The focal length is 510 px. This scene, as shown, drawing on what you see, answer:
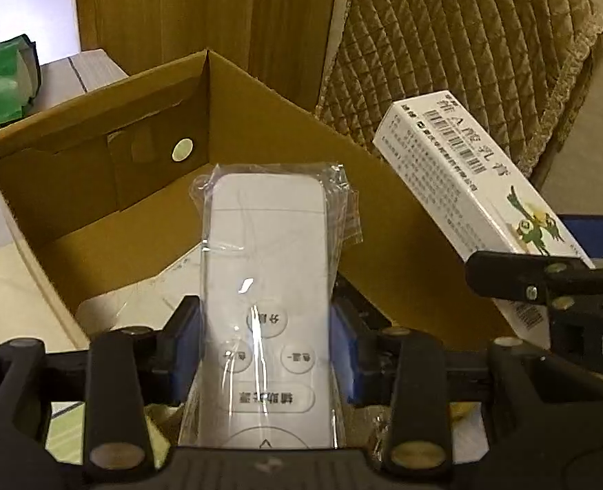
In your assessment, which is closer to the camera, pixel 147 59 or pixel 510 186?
pixel 510 186

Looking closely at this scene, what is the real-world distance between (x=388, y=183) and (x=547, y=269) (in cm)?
18.0

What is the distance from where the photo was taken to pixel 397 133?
224 millimetres

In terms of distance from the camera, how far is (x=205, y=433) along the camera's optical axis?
0.136 m

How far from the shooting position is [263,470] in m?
0.062

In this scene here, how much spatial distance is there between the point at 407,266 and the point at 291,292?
0.724ft

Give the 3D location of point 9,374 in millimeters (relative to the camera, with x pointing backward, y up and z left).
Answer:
(-78, -24, 50)

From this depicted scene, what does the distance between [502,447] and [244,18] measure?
2.747 feet

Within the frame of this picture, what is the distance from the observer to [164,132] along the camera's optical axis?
1.410 ft

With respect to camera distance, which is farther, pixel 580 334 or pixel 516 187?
pixel 516 187

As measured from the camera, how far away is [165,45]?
0.717 metres

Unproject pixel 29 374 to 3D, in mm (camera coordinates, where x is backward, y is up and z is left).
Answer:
(-80, -24, 47)

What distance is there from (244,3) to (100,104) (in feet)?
1.647

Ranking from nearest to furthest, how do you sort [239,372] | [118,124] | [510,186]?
[239,372] → [510,186] → [118,124]

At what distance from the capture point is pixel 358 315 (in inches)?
5.27

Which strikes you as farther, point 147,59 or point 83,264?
point 147,59

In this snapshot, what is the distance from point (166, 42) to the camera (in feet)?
2.351

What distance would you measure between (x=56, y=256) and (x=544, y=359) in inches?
15.98

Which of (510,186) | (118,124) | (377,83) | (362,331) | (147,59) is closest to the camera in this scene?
(362,331)

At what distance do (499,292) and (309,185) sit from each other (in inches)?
3.39

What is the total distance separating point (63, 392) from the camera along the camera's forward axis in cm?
9.1

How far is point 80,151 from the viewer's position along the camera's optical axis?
373mm

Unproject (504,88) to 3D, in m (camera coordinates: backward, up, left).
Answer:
(-0.649, 0.209, -0.285)
